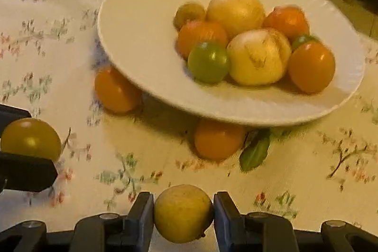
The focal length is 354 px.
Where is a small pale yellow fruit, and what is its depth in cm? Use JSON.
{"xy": [183, 213], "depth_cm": 12.6}
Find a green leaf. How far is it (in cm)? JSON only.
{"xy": [255, 153], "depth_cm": 22.7}
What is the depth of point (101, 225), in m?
0.09
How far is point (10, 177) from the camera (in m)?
0.14
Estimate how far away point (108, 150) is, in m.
0.23
